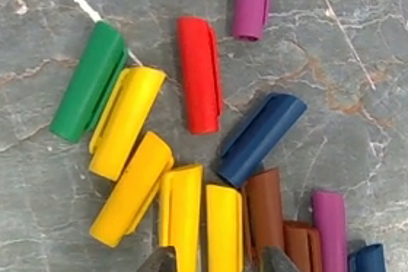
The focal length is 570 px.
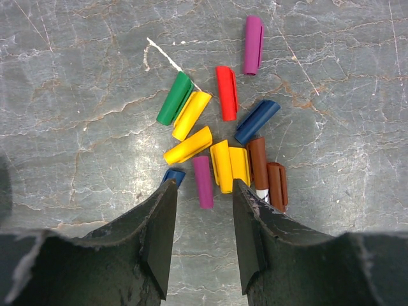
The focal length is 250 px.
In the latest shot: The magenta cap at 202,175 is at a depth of 19.3 cm.
